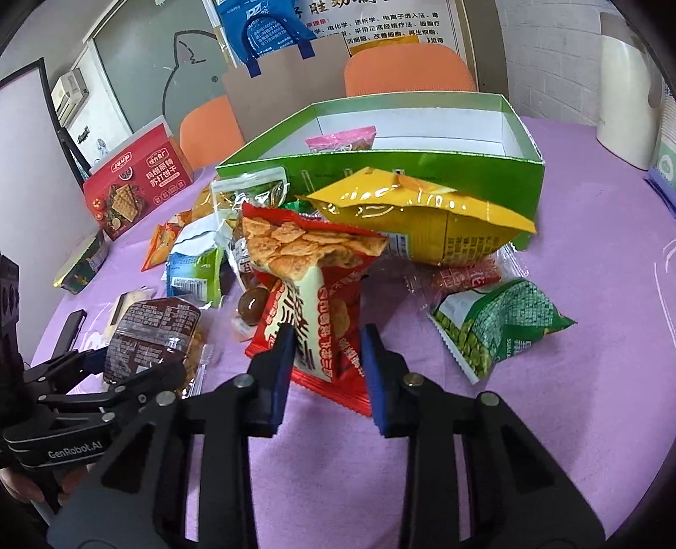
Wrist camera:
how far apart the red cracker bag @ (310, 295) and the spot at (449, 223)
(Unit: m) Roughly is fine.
0.06 meters
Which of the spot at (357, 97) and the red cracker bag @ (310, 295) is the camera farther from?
The spot at (357, 97) lies farther out.
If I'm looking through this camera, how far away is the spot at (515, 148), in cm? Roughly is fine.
Approximately 17 centimeters.
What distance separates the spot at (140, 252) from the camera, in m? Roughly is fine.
It's 0.32 meters away.
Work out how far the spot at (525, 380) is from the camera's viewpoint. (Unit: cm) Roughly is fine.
That's 9 centimeters.
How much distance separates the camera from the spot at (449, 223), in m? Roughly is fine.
It's about 0.09 meters away.
